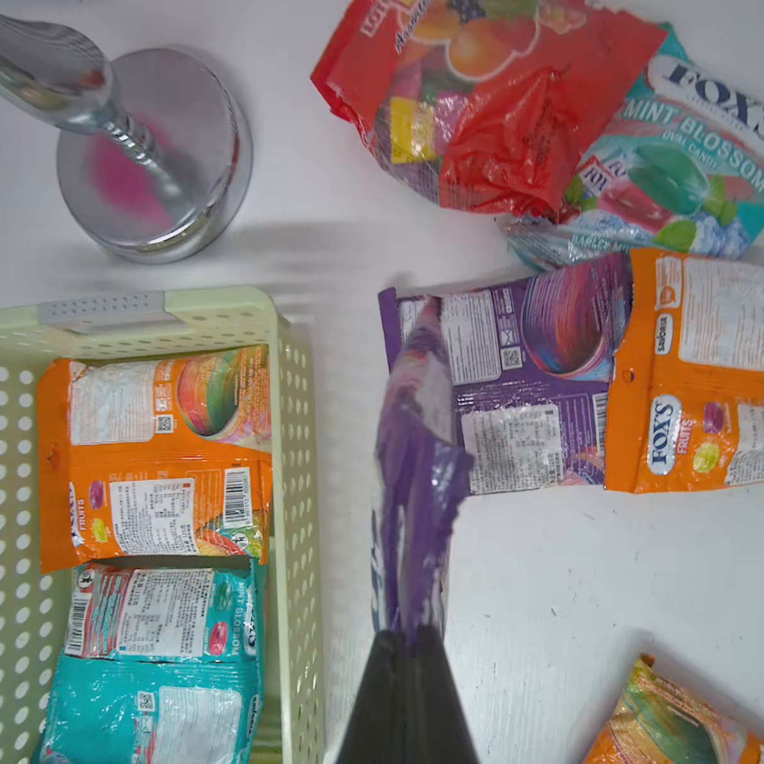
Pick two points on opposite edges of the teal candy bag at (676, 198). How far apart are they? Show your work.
Physical size ≈ 11.1 cm
Opposite edges: (603, 133), (741, 255)
Size in the image = √((741 - 603)² + (255 - 133)²) = 184 px
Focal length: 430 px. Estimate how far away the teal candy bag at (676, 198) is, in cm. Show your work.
Depth = focal length × physical size / size in the image = 430 × 11.1 / 184 = 25.9 cm
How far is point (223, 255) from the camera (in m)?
0.323
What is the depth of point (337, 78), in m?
0.268
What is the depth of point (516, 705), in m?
0.276
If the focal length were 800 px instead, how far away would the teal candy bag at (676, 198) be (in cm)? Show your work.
Depth = focal length × physical size / size in the image = 800 × 11.1 / 184 = 48.3 cm
